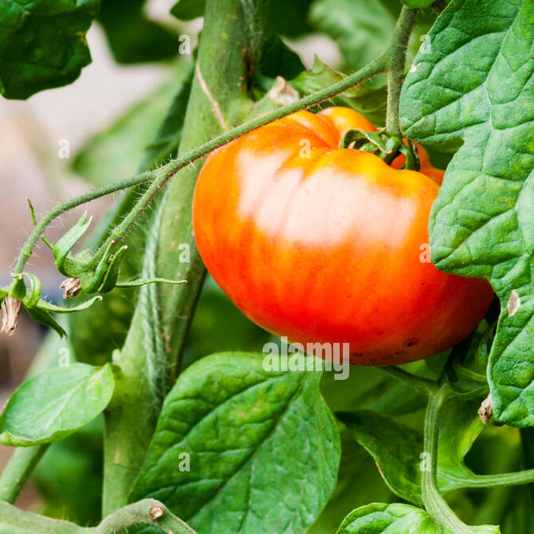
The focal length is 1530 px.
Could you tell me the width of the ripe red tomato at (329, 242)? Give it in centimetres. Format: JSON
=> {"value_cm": 8.3}
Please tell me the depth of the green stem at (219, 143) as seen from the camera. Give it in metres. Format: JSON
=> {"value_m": 0.415}
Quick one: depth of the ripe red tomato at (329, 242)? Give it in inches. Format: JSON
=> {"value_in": 15.8}
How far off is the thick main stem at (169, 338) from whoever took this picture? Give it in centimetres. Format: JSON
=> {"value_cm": 48.6}
